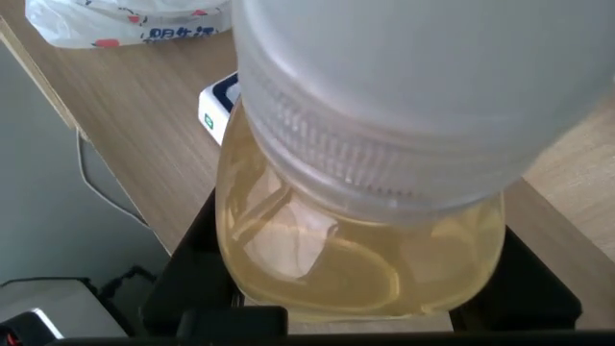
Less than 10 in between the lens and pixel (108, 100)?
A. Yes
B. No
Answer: B
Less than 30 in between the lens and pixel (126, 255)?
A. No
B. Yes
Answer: A
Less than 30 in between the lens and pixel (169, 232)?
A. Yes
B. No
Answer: A
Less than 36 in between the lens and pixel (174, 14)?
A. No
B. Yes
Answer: B
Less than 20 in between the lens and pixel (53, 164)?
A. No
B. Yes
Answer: A
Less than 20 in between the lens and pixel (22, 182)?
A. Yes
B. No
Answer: B
